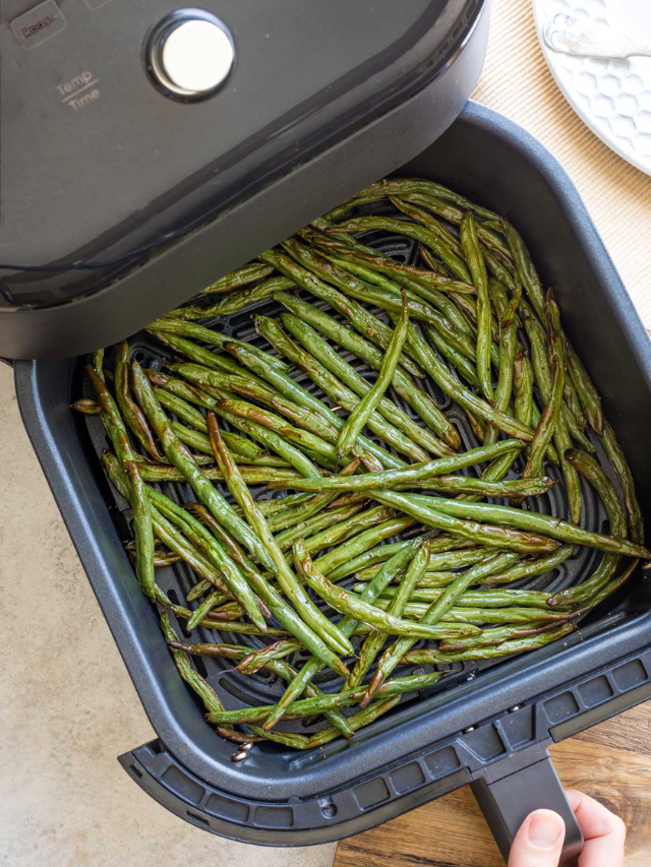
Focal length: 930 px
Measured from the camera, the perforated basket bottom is four hundred seventy-one millimetres away.
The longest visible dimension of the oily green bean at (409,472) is one hundred seventeen millimetres.
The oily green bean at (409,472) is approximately nine millimetres in width.
